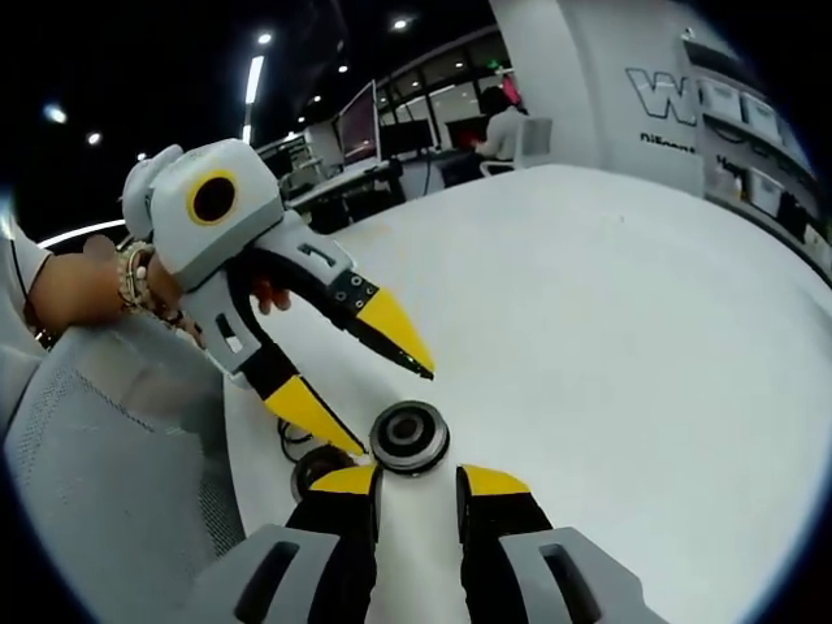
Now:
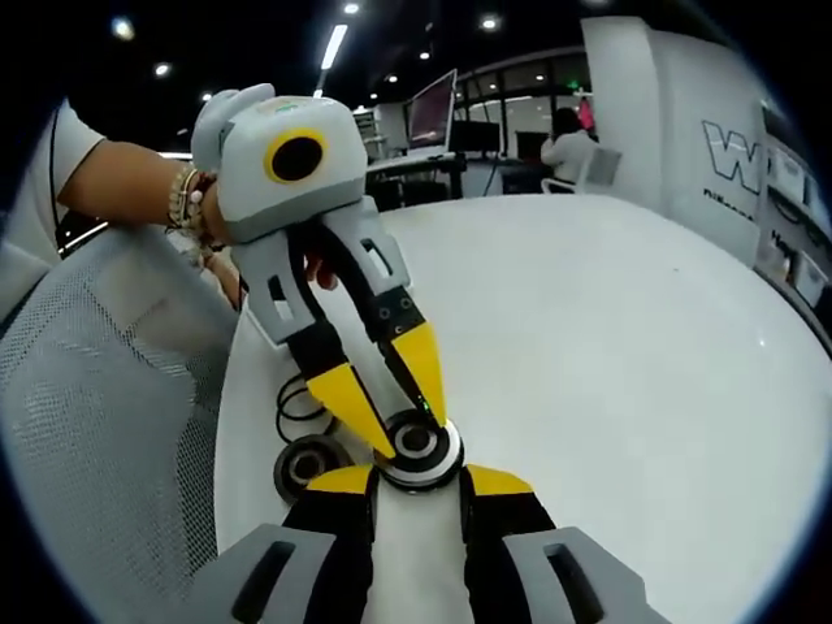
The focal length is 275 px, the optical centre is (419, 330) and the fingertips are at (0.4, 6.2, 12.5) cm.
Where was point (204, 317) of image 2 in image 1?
[190, 374]
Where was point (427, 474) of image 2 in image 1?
[421, 455]
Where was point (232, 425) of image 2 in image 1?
[243, 462]
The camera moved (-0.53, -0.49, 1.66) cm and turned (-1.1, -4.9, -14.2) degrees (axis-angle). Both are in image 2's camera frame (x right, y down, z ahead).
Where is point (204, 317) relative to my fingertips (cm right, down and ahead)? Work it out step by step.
Match in image 1: (190, 374)
Lens distortion: too large to triangulate
Depth by eye ≈ 23.0 cm
Right of the camera ≈ -23.1 cm
Down from the camera ≈ -1.3 cm
From the fingertips = (right, down, depth) − fingertips = (-23.1, -1.3, 23.0) − (0.4, 6.2, 12.5) = (-23.5, -7.5, 10.5) cm
Between the fingers? no
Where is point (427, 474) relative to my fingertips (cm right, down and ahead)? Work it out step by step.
Match in image 1: (421, 455)
Lens distortion: too large to triangulate
Depth by eye ≈ 11.0 cm
Right of the camera ≈ 0.3 cm
Down from the camera ≈ 6.4 cm
From the fingertips = (right, down, depth) − fingertips = (0.3, 6.4, 11.0) − (0.4, 6.2, 12.5) = (-0.1, 0.2, -1.5) cm
Between the fingers? yes
